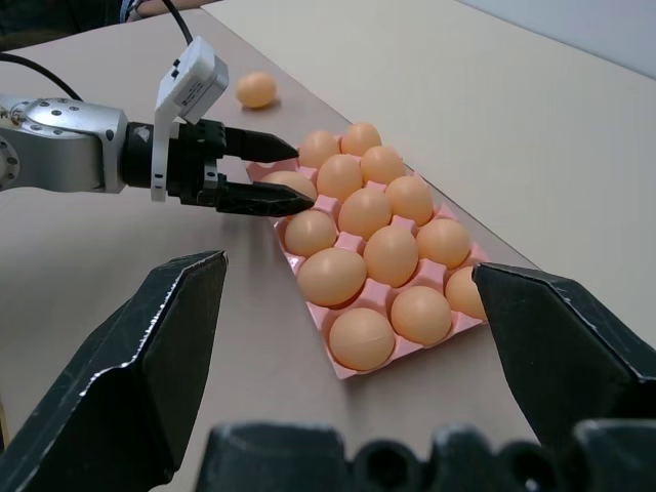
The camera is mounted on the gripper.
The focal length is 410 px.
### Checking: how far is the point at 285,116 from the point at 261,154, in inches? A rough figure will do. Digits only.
6

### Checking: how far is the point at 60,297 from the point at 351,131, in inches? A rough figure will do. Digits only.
11

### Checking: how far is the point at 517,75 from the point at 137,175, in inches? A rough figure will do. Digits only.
20

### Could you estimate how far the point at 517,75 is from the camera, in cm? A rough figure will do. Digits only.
54

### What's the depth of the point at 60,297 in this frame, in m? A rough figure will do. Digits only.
0.32

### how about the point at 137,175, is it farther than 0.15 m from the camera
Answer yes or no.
yes

